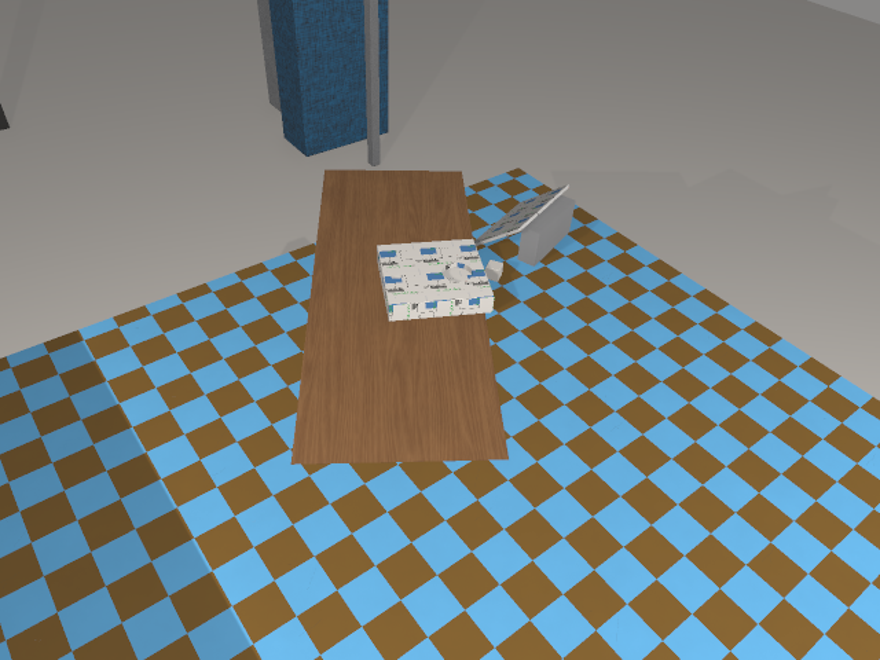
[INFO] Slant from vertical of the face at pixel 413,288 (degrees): 90
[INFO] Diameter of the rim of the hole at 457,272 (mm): 47
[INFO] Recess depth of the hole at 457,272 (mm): 9
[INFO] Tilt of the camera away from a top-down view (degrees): 47
